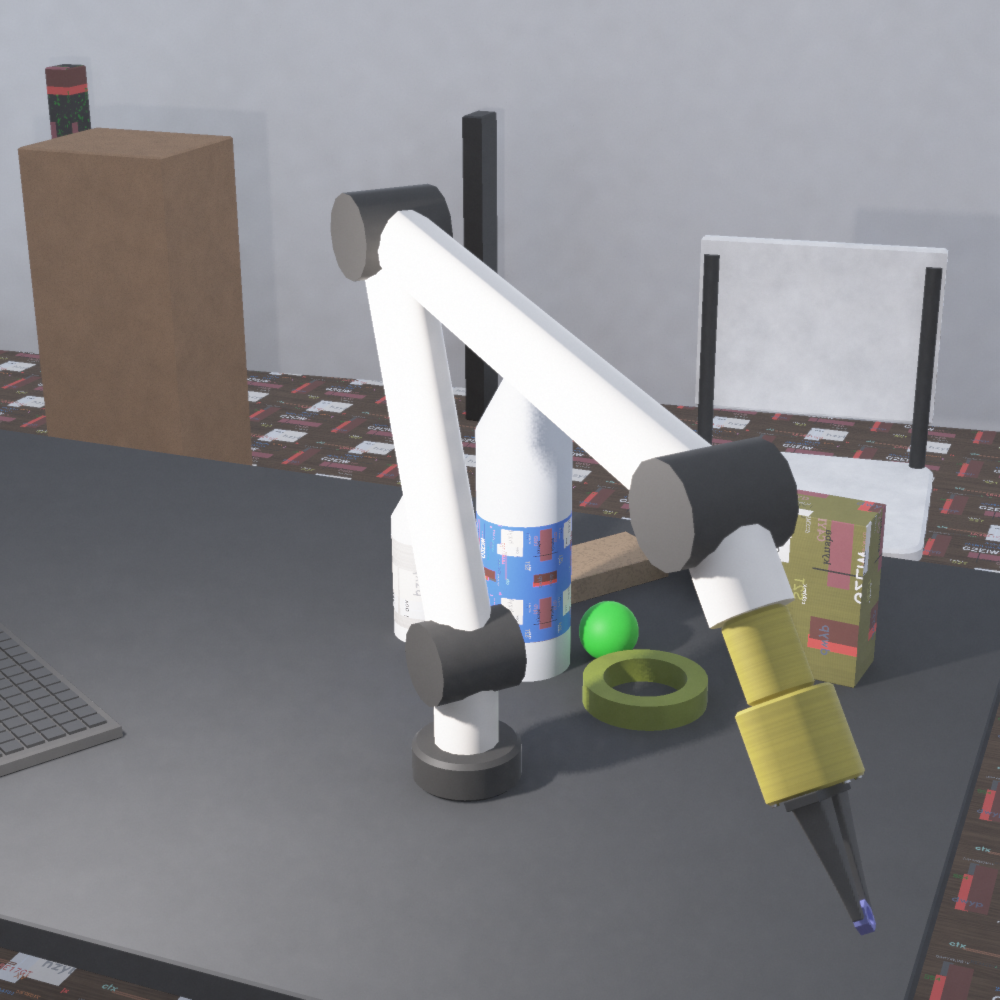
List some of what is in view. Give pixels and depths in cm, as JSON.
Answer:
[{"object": "bottle", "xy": [527, 524], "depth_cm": 153.7}, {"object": "ball", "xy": [608, 629], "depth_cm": 160.0}]

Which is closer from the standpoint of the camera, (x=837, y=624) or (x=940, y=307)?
(x=837, y=624)

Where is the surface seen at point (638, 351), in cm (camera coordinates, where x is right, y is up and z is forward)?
(39.1, 41.9, 483.5)

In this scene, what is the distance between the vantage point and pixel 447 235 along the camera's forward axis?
4.319ft

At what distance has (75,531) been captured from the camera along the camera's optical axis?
6.381 feet

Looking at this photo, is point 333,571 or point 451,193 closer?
point 333,571

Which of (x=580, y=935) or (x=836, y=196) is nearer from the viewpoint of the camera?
(x=580, y=935)

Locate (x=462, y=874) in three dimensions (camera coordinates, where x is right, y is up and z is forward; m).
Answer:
(-0.028, -0.284, 1.298)

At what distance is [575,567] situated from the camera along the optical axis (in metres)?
1.77

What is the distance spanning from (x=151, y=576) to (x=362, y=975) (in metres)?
0.74

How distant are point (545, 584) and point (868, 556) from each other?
0.29 m

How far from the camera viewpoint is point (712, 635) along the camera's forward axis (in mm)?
1684

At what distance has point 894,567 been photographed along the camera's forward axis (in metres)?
1.84

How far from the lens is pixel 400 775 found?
1435 mm

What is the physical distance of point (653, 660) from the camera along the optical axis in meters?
1.58

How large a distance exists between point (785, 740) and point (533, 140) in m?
3.90

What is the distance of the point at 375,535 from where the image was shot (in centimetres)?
192.9

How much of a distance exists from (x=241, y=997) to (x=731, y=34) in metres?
3.71
